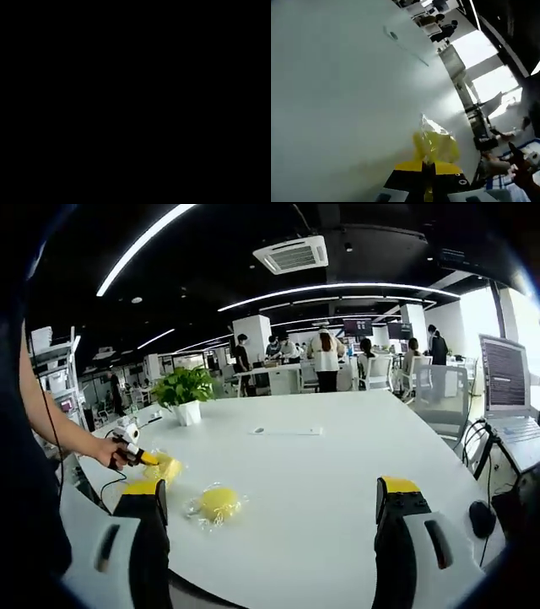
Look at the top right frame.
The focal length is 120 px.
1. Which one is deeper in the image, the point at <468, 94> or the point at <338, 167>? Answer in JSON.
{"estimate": "point at <468, 94>"}
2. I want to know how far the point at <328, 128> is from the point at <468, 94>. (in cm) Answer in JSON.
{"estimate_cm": 227}
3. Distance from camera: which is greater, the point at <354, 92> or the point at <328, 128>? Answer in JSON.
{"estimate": "point at <354, 92>"}
